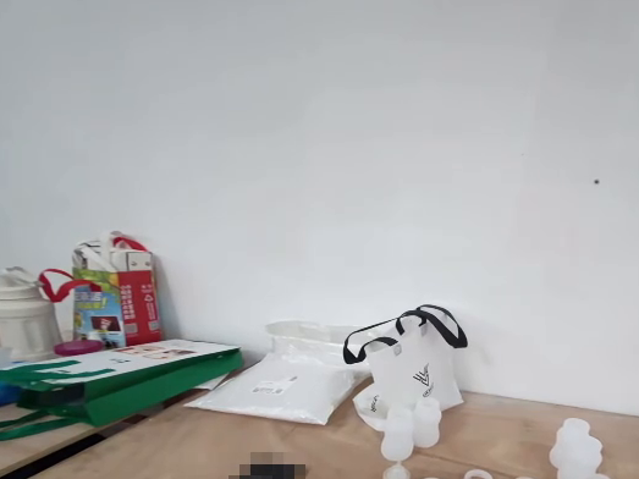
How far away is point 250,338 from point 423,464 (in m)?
0.636

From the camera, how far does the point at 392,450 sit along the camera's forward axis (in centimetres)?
52.1

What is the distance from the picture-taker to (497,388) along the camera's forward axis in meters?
0.709

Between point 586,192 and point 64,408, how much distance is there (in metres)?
1.082

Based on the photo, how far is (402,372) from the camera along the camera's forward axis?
56.5 cm

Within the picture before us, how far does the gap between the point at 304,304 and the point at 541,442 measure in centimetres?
64.2

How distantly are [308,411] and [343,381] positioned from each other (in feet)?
0.384

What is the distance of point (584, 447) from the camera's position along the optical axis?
40.7 centimetres

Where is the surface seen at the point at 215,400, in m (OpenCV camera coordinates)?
(-0.202, 0.400, 0.749)

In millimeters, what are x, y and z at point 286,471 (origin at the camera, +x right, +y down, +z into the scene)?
(-59, 418, 492)

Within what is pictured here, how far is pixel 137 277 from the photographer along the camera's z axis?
1049 mm

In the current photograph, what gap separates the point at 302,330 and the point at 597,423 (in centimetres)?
70.1

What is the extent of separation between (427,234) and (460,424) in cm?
50.2

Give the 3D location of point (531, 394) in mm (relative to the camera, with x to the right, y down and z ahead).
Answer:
(437, 423, 682)

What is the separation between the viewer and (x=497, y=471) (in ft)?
1.499

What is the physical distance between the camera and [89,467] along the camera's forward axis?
0.595 m

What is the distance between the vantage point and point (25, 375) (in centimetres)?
75.3

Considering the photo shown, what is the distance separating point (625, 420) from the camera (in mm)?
577
